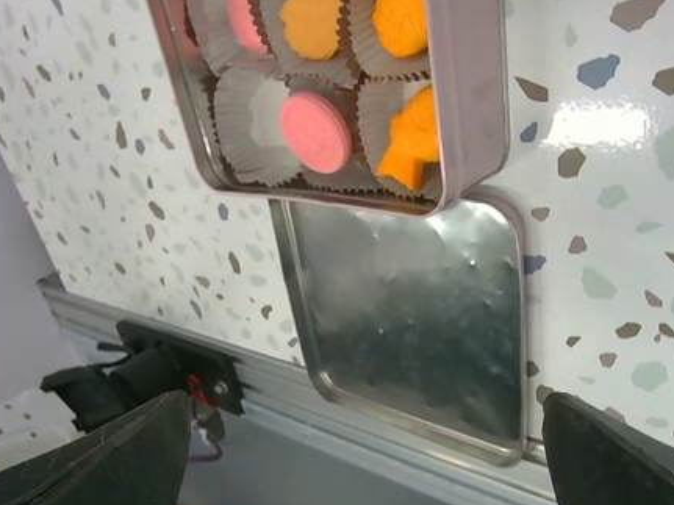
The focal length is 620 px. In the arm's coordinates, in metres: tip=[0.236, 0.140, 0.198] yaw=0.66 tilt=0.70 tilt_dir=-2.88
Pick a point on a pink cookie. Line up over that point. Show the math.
Pink cookie: pixel (315, 127)
Where the gripper would land: (635, 171)
Offset right in the picture ≈ -0.148 m
Offset up in the picture ≈ 0.003 m
Picture right, in the arm's axes = (cos(yaw), sin(yaw)) = (cos(0.66), sin(0.66)) = (0.790, 0.613)
Picture up, in the arm's axes = (-sin(yaw), cos(yaw)) = (-0.613, 0.790)
Move = offset right · picture right + offset up · picture up = -0.148 · (0.790, 0.613) + 0.003 · (-0.613, 0.790) = (-0.119, -0.088) m
Target = tip + move = (0.236, 0.140) + (-0.119, -0.088) = (0.117, 0.052) m
Distance to move = √((-0.119)² + (-0.088)²) = 0.148 m
Lined up before moving (within 0.02 m)? 0.148 ≥ 0.02, so no
